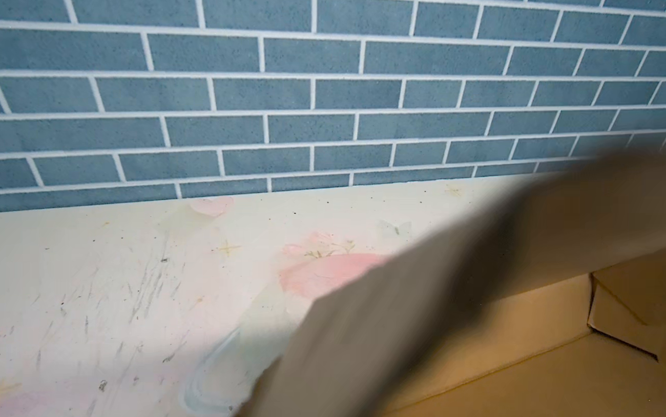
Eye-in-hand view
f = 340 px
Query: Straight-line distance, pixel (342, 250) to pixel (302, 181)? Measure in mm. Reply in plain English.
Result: roughly 182 mm
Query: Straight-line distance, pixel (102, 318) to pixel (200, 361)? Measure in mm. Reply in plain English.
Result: roughly 101 mm
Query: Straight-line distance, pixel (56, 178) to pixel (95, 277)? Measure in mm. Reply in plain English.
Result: roughly 197 mm
